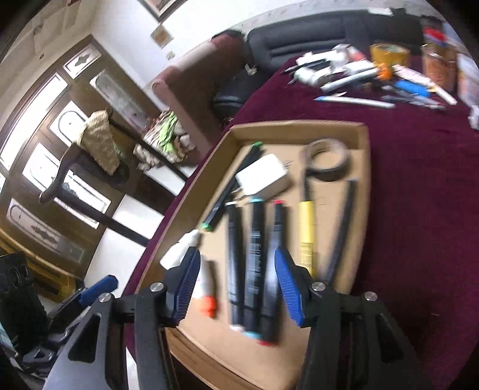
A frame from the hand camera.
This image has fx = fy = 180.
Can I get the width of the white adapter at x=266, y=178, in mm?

55mm

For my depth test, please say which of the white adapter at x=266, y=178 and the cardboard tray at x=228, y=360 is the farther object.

the white adapter

